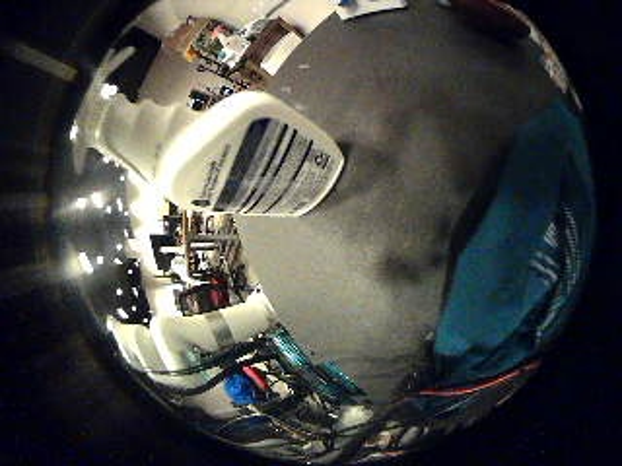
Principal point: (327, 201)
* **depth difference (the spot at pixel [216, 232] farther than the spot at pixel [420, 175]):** 2336 mm
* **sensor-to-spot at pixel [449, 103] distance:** 99 mm
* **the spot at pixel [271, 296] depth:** 202 mm
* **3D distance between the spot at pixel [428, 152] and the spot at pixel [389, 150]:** 37 mm
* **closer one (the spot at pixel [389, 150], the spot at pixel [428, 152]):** The spot at pixel [428, 152]
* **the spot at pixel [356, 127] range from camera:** 156 mm
